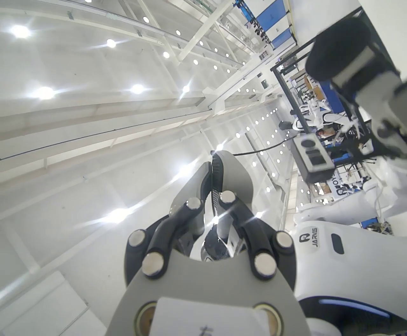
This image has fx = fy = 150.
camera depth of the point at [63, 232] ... 2.6 m.
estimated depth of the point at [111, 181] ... 3.4 m.
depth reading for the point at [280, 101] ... 7.4 m.
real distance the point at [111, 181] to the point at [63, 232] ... 1.3 m.
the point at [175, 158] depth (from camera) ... 4.6 m.
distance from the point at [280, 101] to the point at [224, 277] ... 8.6 m.
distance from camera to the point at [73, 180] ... 3.0 m.
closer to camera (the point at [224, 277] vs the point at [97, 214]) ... The point at [224, 277].
